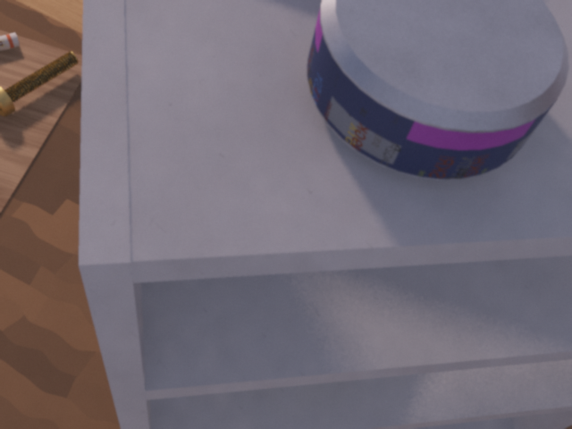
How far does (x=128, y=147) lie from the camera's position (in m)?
0.220

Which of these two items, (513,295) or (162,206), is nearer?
(162,206)

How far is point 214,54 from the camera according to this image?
0.808 ft

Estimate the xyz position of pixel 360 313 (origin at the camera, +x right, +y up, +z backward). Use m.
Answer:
(0.038, -0.050, -0.345)

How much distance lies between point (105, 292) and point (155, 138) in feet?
0.172

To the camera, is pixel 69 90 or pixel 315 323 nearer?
pixel 315 323

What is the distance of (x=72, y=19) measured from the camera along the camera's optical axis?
7.101ft

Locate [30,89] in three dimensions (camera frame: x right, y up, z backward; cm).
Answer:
(-32.6, 15.9, -86.5)

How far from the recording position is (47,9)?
2.171 metres

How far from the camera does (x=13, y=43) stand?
2.978 ft

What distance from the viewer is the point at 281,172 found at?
0.733ft

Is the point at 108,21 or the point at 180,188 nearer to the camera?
the point at 180,188

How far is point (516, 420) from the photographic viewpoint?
59.3 cm

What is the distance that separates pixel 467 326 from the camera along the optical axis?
1.148ft

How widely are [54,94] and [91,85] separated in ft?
2.329

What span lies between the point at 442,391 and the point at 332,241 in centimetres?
29.4

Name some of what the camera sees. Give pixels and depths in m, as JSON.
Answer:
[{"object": "bolt", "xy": [35, 81], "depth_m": 0.865}, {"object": "can", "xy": [436, 80], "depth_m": 0.206}]

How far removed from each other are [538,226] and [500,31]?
0.066 m
